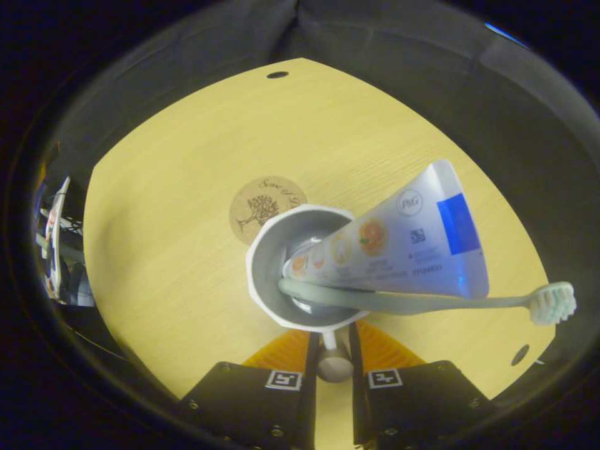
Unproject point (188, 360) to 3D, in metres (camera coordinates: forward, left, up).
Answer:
(0.172, 0.150, -0.182)

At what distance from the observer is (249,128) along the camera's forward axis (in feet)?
0.981

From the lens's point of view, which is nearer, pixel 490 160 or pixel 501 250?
pixel 501 250

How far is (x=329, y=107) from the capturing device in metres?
0.307

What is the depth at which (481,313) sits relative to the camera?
6.05 inches

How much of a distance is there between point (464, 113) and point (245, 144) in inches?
15.95

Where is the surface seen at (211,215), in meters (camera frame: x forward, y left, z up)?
(0.240, 0.110, 0.016)

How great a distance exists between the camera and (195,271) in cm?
21.5

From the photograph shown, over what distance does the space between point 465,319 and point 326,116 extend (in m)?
0.385

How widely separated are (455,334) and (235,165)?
36.8cm

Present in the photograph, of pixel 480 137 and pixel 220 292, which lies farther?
pixel 480 137

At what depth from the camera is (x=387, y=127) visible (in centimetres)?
27.7

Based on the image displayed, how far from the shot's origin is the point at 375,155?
0.253 meters

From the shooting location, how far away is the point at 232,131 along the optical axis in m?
0.301

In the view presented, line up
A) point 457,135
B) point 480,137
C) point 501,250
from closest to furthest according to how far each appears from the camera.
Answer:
point 501,250 → point 480,137 → point 457,135

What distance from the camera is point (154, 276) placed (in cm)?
22.0

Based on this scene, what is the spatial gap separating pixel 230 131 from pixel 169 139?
16.0 centimetres
